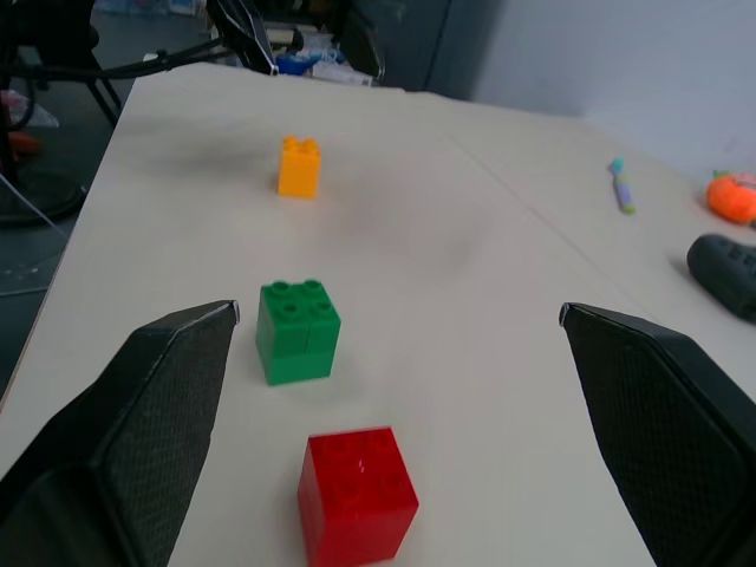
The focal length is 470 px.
the yellow-orange cube at (298, 168) measured length ... 0.046 m
camera depth of the red cube at (357, 496) ... 0.149 m
depth reading for the yellow-orange cube at (298, 168) ... 0.367 m
estimated width of the yellow-orange cube at (298, 168) ... 0.032 m
the red cube at (357, 496) / the yellow-orange cube at (298, 168) distance ... 0.274 m
